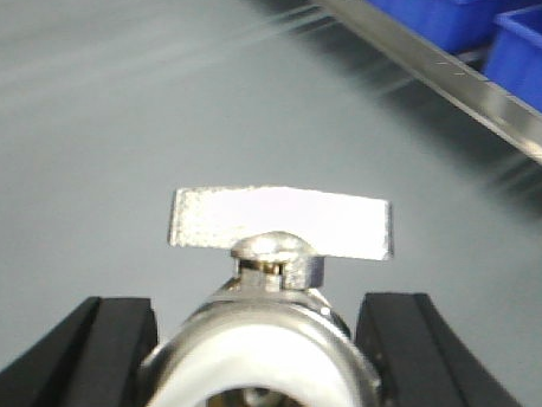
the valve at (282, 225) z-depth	0.3 m
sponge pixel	no sponge in this image
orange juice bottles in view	no
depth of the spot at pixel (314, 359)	0.1 m
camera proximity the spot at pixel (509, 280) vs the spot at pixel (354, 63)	the spot at pixel (509, 280)
